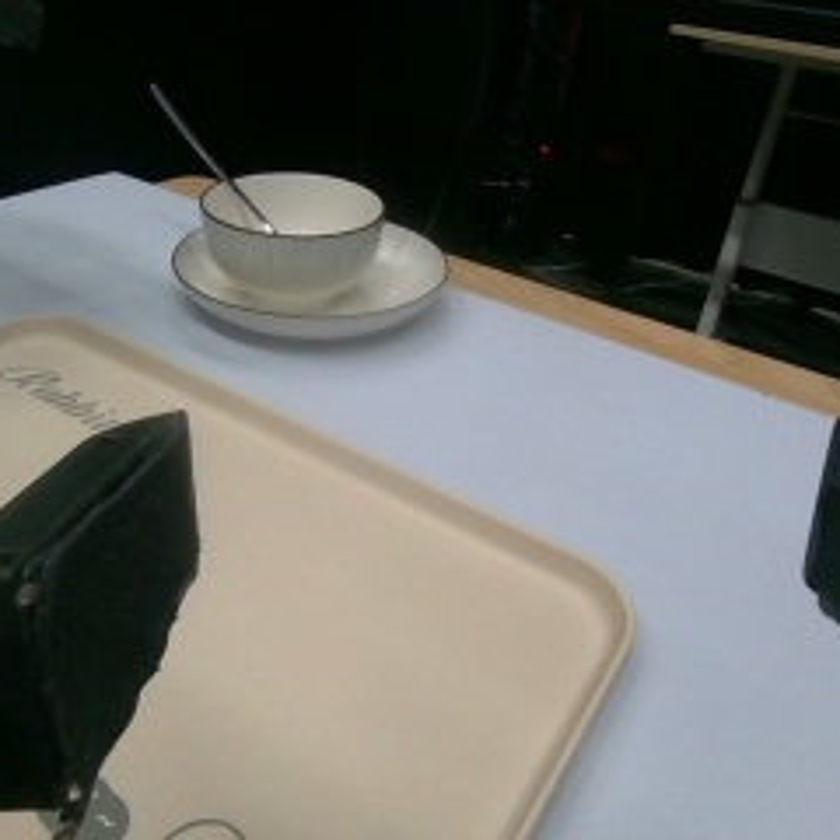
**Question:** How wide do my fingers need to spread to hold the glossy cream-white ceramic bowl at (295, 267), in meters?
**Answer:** 0.101m.

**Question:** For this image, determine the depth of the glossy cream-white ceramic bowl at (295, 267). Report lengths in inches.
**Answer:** 17.4in.

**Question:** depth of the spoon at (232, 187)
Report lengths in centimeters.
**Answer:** 49.4cm.

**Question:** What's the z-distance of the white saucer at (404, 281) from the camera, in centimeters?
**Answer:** 50.9cm.

